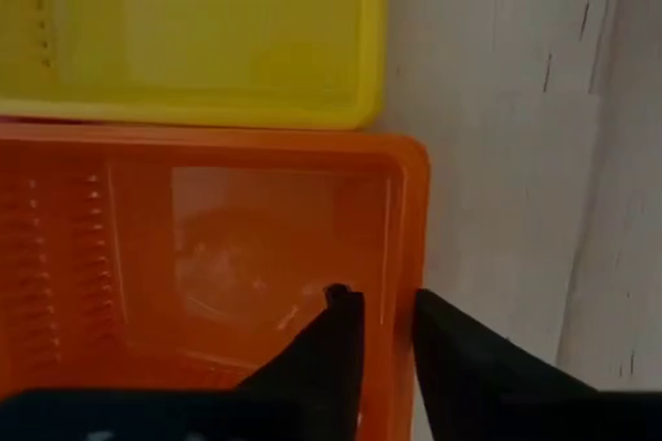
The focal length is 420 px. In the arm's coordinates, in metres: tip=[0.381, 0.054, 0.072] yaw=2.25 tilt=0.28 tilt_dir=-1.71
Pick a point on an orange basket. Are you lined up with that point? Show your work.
Orange basket: pixel (154, 242)
Where the gripper would land: (396, 312)
Offset right in the picture ≈ -0.120 m
Offset up in the picture ≈ 0.006 m
Picture right, in the arm's axes = (cos(yaw), sin(yaw)) = (cos(2.25), sin(2.25)) = (-0.628, 0.778)
Picture up, in the arm's axes = (-sin(yaw), cos(yaw)) = (-0.778, -0.628)
Move = offset right × picture right + offset up × picture up = -0.120 × (-0.628, 0.778) + 0.006 × (-0.778, -0.628) = (0.071, -0.097) m
New position = tip + move = (0.381, 0.054) + (0.071, -0.097) = (0.452, -0.043) m
Distance to move = √(0.071² + (-0.097)²) = 0.120 m
Lined up (within 0.02 m)? 0.120 ≥ 0.02, so no
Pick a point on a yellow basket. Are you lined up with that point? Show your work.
Yellow basket: pixel (216, 63)
Where the gripper would land: (396, 312)
Offset right in the picture ≈ -0.082 m
Offset up in the picture ≈ 0.082 m
Picture right, in the arm's axes = (cos(yaw), sin(yaw)) = (cos(2.25), sin(2.25)) = (-0.628, 0.778)
Picture up, in the arm's axes = (-sin(yaw), cos(yaw)) = (-0.778, -0.628)
Move = offset right × picture right + offset up × picture up = -0.082 × (-0.628, 0.778) + 0.082 × (-0.778, -0.628) = (-0.012, -0.115) m
New position = tip + move = (0.381, 0.054) + (-0.012, -0.115) = (0.369, -0.061) m
Distance to move = √((-0.012)² + (-0.115)²) = 0.116 m
Lined up (within 0.02 m)? 0.116 ≥ 0.02, so no
